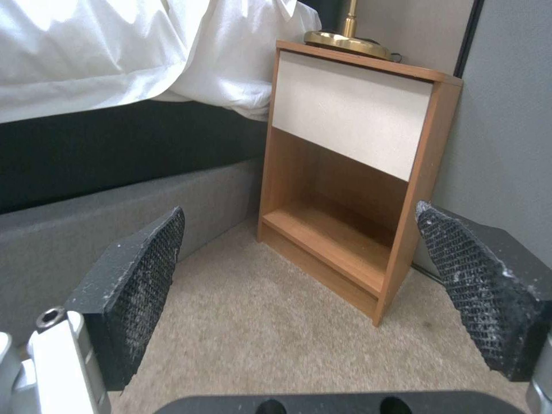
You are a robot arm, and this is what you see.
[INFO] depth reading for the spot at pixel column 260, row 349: 0.571 m
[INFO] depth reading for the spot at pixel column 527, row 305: 0.073 m
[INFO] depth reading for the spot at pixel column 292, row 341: 0.592 m
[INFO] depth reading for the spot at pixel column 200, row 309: 0.629 m
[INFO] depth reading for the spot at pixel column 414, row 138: 0.541 m
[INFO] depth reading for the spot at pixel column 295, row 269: 0.779 m
